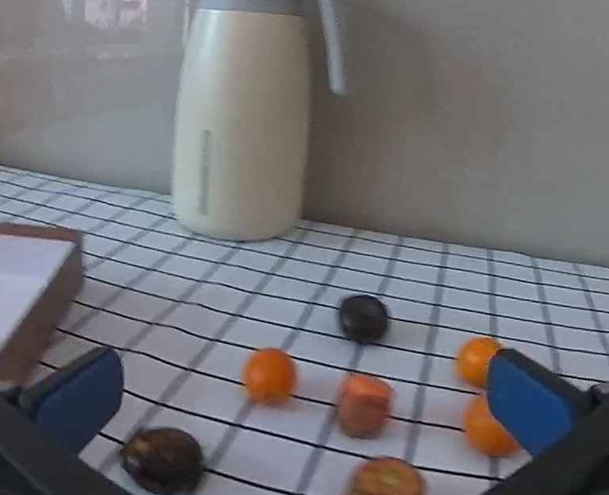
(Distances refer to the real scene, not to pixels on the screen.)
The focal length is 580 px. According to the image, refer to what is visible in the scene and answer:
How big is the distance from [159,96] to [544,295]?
47.0 cm

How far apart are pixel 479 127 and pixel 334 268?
213 mm

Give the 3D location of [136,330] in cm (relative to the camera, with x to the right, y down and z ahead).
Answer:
(-11.6, 5.8, 39.7)

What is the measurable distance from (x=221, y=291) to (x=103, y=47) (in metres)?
0.383

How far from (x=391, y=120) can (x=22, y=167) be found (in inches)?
19.72

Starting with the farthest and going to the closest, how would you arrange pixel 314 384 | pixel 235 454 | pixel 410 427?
pixel 314 384 > pixel 410 427 > pixel 235 454

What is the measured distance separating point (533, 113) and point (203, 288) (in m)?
0.368

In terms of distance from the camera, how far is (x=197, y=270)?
500 millimetres

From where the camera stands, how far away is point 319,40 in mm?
570

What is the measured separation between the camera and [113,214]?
1.967 feet

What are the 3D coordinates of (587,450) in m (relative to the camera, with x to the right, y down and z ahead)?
(0.039, 0.029, 0.073)

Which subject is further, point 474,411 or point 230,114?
point 230,114

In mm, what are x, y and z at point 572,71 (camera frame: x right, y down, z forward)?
(272, -174, 536)

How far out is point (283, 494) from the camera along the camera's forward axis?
26.9 cm

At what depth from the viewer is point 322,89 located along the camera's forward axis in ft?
1.998

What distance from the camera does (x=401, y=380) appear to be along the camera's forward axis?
1.215 feet

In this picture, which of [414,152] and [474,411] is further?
[414,152]

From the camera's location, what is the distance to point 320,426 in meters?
0.320

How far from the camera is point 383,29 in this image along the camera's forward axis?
0.573 meters

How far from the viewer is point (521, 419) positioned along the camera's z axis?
11.7 centimetres

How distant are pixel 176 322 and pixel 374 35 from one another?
35.6 cm

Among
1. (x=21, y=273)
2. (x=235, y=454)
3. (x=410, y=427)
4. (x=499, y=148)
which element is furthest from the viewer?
(x=499, y=148)

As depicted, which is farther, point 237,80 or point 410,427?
point 237,80
